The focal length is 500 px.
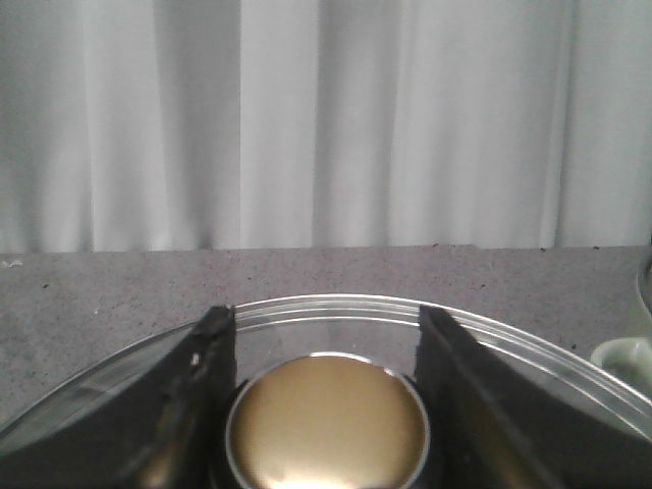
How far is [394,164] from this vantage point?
59.9 cm

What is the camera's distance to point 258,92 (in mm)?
558

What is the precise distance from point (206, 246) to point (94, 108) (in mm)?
203

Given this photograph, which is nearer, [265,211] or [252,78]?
[252,78]

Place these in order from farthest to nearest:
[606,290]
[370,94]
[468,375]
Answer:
1. [370,94]
2. [606,290]
3. [468,375]

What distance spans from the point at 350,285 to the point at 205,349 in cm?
44.9

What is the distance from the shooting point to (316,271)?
56.5 centimetres

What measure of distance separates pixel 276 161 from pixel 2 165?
1.083ft

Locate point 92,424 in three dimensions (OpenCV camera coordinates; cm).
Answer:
(-3.1, 2.6, 6.6)

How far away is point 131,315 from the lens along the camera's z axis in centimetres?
49.1

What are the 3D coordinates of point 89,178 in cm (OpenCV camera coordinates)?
(-29.1, -5.6, 62.0)

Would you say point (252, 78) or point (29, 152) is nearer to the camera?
point (252, 78)

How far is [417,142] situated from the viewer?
58.4 centimetres

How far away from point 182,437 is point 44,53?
0.61 metres

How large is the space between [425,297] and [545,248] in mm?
201

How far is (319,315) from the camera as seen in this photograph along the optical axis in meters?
0.24

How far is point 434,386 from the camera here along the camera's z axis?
0.348 feet

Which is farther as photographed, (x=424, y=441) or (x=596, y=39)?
(x=596, y=39)

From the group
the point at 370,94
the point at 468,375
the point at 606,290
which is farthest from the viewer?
the point at 370,94

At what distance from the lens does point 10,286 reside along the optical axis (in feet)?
1.82

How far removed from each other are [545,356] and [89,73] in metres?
0.54

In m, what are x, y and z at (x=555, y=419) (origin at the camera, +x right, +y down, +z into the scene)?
(0.031, 0.026, 0.068)

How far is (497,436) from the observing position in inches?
2.93
